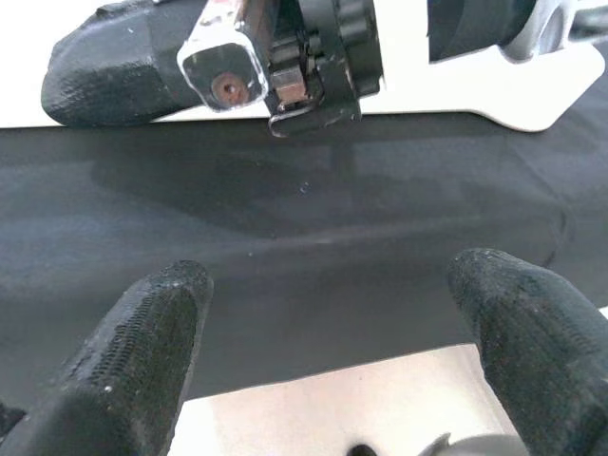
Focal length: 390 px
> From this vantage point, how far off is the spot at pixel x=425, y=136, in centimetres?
Approx. 22.7 centimetres.
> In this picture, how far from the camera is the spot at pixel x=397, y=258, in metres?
Approx. 0.190 metres.
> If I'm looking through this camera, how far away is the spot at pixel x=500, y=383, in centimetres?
Approx. 7.7 centimetres.
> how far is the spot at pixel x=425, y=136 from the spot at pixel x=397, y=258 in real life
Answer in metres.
Approx. 0.081 metres.
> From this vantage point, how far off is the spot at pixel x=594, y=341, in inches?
Approx. 2.4 inches.
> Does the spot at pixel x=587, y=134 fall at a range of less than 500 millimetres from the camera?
Yes.
